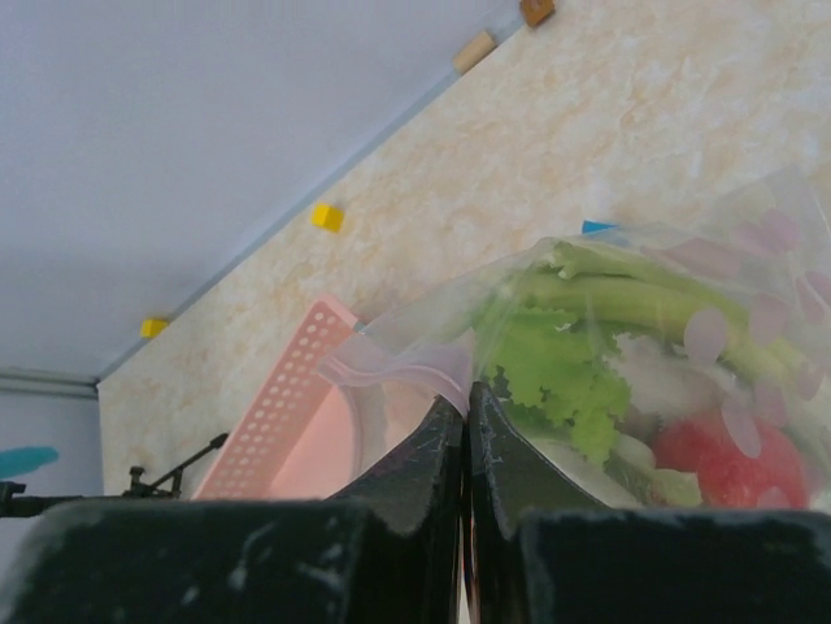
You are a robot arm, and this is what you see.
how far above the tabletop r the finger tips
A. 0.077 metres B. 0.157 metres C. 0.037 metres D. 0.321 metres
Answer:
D
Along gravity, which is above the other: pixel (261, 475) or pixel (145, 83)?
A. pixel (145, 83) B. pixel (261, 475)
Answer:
A
